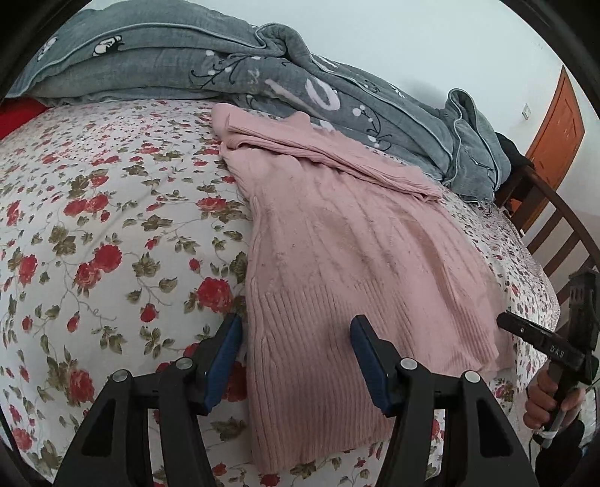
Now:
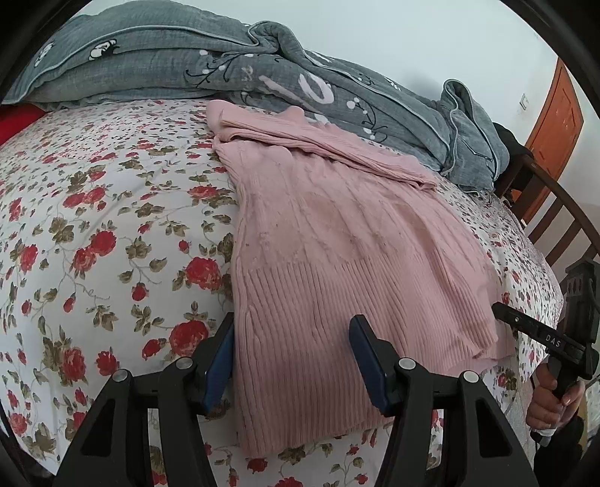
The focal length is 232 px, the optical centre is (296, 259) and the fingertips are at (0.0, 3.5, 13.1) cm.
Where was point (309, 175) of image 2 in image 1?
[319, 188]
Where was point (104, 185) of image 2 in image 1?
[107, 192]
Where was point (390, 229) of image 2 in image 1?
[399, 246]
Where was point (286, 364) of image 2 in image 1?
[301, 385]
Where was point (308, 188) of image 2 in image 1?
[319, 202]
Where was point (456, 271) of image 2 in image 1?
[460, 286]
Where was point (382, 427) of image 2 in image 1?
[387, 440]
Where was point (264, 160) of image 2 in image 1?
[273, 170]
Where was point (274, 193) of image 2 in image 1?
[287, 208]
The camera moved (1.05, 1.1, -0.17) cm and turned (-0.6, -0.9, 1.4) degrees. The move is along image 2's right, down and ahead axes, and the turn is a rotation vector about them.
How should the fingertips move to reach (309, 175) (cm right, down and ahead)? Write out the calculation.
Match in image 1: (319, 188)
Lens distortion: small
Corrected for the turn = (319, 188) rotated by (0.6, 0.9, -1.4) degrees = (321, 185)
Shift in x = 321 - 309 = 12 px
Pixels from centre = 321 - 296 = 25 px
Depth = (focal length * move right - pixels from centre * move ahead) / shift = (232 * 1.05 - 25 * (-0.17)) / 12 = (243.6 - (-4.25)) / 12 = 247.85 / 12 = 20.7 cm
Right of the camera ≈ 1.3 cm
Down from the camera ≈ -7.9 cm
From the fingertips = (right, down, depth) - fingertips = (1.3, -7.9, 20.7) - (0.0, 3.5, 13.1) = (1.3, -11.4, 7.6) cm
Would the fingertips close on that exact spot? no
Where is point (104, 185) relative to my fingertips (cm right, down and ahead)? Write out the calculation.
Match in image 1: (107, 192)
Lens distortion: too large to triangulate
Estimated depth ≈ 13.3 cm
Right of the camera ≈ -15.8 cm
Down from the camera ≈ -6.2 cm
From the fingertips = (right, down, depth) - fingertips = (-15.8, -6.2, 13.3) - (0.0, 3.5, 13.1) = (-15.8, -9.7, 0.2) cm
Would the fingertips close on that exact spot? no
